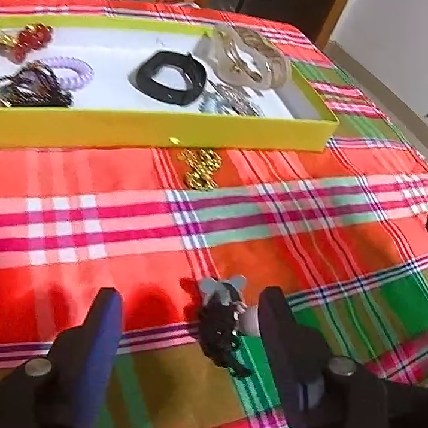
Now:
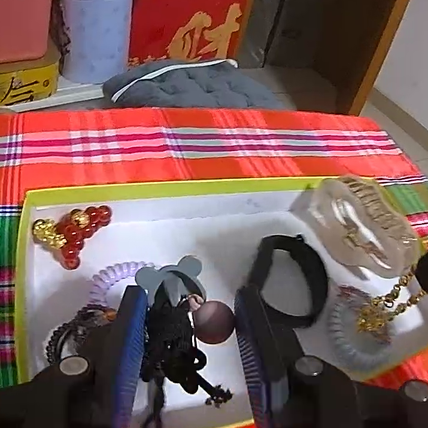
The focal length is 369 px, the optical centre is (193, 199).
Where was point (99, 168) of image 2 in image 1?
hidden
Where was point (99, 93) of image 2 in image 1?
hidden
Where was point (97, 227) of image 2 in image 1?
[41, 39]
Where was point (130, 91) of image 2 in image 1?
hidden
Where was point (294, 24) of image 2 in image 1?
out of view
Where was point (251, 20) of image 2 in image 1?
out of view
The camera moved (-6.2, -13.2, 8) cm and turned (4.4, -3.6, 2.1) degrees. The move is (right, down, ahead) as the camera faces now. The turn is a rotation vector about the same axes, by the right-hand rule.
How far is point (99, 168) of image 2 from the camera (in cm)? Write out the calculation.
Same point in image 1: hidden, so can't triangulate
Depth ≈ 28.8 cm
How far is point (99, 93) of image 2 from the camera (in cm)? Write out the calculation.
Same point in image 1: hidden, so can't triangulate
Depth ≈ 90.3 cm
